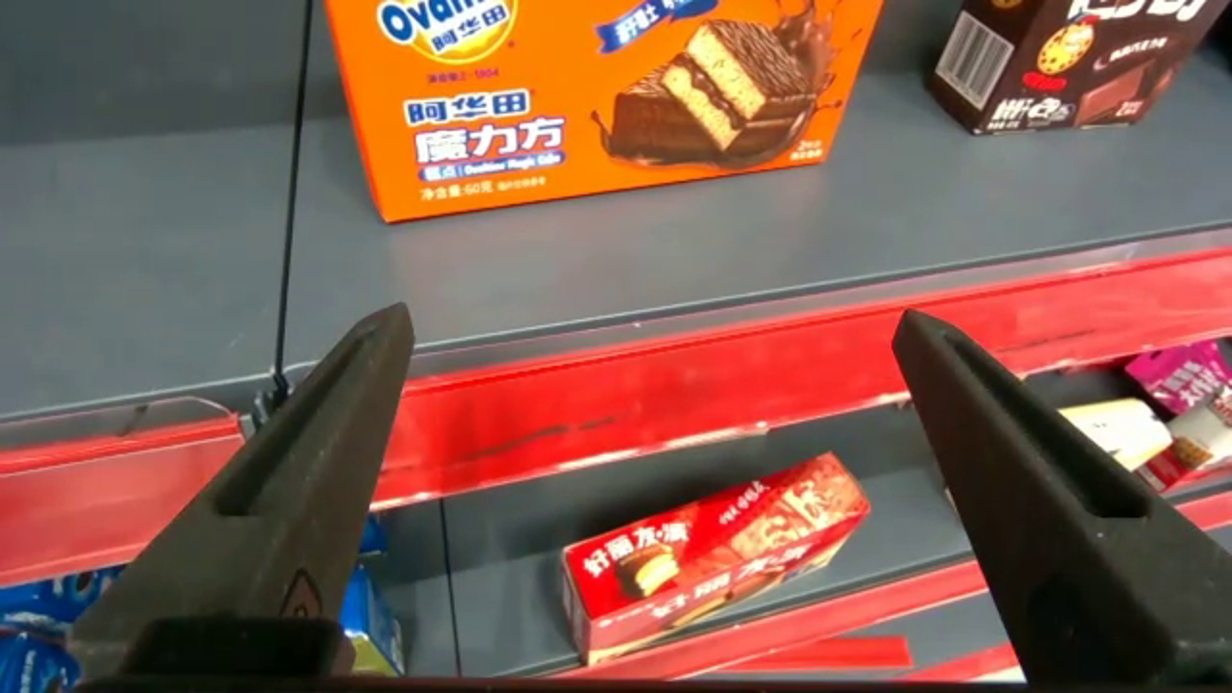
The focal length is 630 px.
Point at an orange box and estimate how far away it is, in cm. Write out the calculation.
Location: (597, 97)
Edge pixels: (351, 111), (842, 111)
Size in the image = 842 - 351 = 491 px
Real size: about 17.7 cm
Depth = focal length * real size / size in the image = 630 * 17.7 / 491 = 22.7 cm
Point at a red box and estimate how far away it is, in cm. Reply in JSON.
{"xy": [722, 549], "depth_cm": 47.1}
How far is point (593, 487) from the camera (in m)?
0.602
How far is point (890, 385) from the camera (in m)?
0.239
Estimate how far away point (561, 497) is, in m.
0.596
